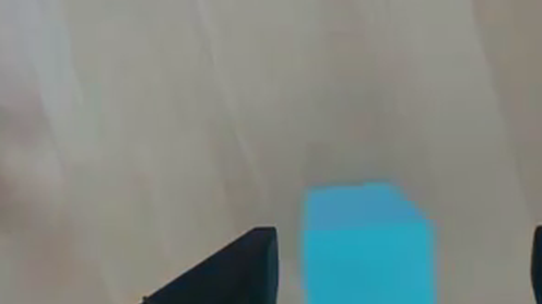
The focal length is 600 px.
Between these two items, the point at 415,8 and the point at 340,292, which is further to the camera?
the point at 415,8

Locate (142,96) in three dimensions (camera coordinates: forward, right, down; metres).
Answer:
(0.208, -0.042, -0.019)

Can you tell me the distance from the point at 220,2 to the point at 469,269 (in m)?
0.13

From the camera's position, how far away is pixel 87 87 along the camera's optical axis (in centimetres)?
20.8

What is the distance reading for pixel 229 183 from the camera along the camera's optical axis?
0.684 ft

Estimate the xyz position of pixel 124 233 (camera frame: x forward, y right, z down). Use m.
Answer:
(0.210, -0.049, 0.028)

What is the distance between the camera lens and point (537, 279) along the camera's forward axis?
88 mm

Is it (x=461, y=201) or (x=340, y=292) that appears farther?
(x=461, y=201)

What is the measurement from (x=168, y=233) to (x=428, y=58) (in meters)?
0.11

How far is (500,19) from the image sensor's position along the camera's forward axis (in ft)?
0.67

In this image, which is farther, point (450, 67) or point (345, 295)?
point (450, 67)

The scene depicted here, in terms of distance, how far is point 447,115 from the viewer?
0.21 m

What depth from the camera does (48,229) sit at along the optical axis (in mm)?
210

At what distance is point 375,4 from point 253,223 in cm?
8.7

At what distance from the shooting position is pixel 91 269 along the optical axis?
21.0 cm

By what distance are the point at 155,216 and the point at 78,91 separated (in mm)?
49

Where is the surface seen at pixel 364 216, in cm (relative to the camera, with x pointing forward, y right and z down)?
(16.4, 2.6, 1.8)

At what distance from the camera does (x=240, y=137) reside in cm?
20.8

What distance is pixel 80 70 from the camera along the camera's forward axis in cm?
20.8

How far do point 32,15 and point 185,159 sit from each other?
69 mm

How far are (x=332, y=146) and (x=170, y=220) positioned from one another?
61 millimetres
